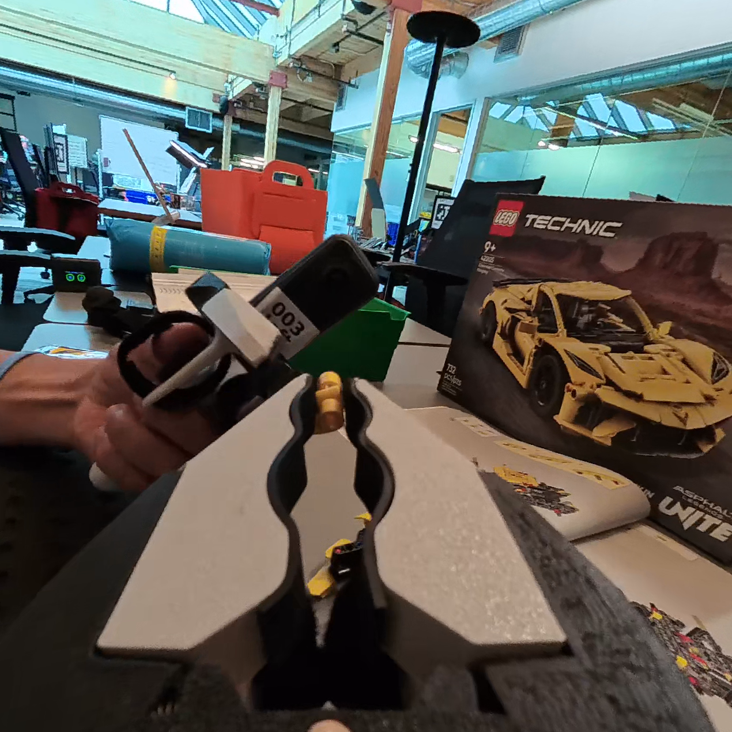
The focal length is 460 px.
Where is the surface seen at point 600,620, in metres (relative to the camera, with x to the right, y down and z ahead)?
(0.033, 0.037, 0.065)

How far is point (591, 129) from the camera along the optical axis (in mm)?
5087

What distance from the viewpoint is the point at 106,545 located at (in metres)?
0.073

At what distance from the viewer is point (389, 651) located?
0.069 meters

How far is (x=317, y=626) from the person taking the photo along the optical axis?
233 millimetres

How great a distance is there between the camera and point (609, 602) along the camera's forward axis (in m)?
0.068

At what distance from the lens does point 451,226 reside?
1.754 meters

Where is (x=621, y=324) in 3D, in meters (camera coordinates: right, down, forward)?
(0.240, -0.034, 0.470)

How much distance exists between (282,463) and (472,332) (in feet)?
1.834

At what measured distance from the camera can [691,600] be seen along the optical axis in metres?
0.320

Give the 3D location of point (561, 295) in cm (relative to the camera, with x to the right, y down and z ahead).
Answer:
(20.4, -6.9, 52.6)

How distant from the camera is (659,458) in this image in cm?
42.8

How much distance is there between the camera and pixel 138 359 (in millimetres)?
212

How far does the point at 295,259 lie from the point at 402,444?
147.9cm

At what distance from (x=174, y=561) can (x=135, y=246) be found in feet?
3.771
